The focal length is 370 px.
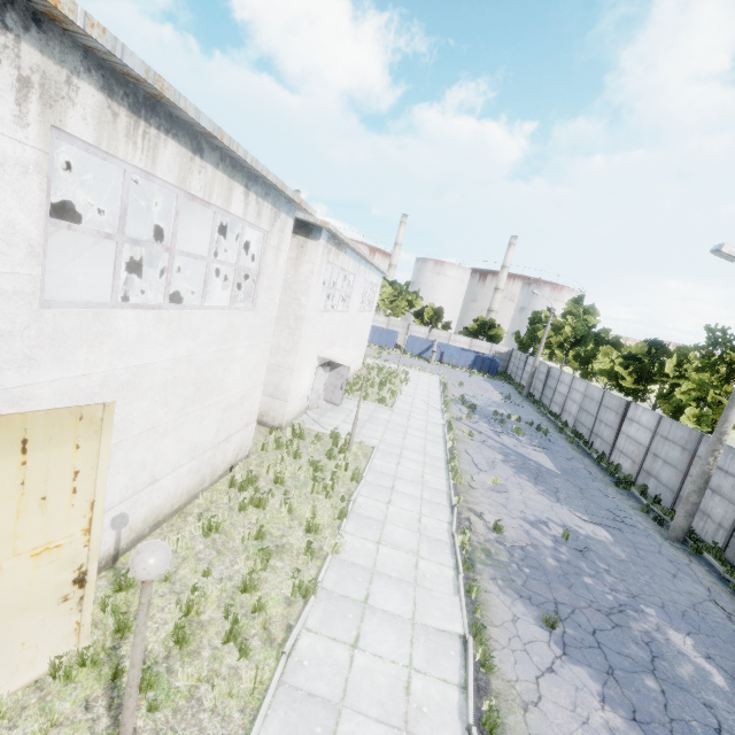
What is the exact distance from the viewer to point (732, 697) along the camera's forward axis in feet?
24.1

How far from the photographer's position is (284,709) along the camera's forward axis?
532 centimetres

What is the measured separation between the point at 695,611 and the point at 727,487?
6.30m

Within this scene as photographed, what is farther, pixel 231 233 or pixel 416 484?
pixel 416 484

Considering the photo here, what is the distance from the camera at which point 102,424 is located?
4625 millimetres

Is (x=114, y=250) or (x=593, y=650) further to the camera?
(x=593, y=650)

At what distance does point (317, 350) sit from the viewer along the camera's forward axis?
1673cm

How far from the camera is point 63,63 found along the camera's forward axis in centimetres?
407

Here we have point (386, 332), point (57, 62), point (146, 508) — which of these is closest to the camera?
point (57, 62)

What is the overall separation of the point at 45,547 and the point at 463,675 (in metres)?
6.77

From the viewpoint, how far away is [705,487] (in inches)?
516

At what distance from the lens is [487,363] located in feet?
150

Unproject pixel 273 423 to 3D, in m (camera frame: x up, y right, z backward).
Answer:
(-2.23, -3.75, -14.73)

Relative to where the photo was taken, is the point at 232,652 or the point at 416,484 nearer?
the point at 232,652

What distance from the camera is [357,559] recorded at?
28.4ft

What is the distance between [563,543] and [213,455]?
10848mm

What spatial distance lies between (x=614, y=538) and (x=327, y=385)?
13.7 metres

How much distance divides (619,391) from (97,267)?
34743 mm

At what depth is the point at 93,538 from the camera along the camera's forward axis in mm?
4961

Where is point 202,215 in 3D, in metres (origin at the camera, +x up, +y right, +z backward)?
(4.58, -4.96, -11.06)

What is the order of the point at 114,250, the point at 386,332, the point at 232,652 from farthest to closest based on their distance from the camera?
the point at 386,332 → the point at 232,652 → the point at 114,250

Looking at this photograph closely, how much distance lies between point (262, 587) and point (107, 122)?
802 centimetres

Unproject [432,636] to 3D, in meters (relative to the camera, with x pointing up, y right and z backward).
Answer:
(-5.19, 1.25, -7.09)
